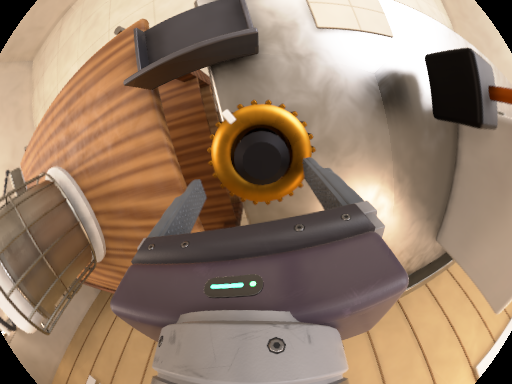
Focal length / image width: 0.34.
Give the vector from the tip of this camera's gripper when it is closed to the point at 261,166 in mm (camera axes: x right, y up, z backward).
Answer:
(9, 9, 24)

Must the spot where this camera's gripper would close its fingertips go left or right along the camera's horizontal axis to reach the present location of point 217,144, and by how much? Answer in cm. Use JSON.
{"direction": "left", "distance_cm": 3.6}

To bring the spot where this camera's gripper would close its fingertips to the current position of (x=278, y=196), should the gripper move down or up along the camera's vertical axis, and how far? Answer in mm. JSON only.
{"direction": "down", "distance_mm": 19}

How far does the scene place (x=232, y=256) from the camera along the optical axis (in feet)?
0.202

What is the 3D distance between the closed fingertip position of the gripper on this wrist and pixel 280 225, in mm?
117

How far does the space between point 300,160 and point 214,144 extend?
0.300 feet

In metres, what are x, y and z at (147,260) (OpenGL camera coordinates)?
(-0.050, -0.031, -0.065)

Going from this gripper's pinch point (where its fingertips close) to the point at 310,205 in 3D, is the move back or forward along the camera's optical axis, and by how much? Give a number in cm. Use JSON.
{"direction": "forward", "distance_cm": 14.6}

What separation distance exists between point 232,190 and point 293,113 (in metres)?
0.106

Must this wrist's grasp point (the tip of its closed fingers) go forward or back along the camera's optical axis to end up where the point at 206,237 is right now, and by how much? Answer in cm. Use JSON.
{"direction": "back", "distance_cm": 11.1}

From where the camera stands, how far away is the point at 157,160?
305mm

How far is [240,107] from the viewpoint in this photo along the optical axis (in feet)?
0.528

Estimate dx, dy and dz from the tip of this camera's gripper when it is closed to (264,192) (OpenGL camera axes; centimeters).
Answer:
(1.3, -1.5, -0.8)

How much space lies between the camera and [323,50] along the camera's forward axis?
0.701 feet

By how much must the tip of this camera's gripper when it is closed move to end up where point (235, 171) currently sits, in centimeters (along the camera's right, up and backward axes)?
(-1.8, 0.8, -0.3)

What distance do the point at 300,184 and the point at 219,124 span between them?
0.359 feet

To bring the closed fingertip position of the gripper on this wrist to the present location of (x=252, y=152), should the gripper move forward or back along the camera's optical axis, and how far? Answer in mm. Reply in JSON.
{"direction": "back", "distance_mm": 29}

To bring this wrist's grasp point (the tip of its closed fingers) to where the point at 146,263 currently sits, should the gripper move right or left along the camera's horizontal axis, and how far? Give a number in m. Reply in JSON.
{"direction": "left", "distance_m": 0.046}

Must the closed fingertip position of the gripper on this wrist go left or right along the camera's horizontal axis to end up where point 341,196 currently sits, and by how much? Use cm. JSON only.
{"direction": "right", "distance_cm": 5.6}

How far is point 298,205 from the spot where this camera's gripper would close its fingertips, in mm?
174
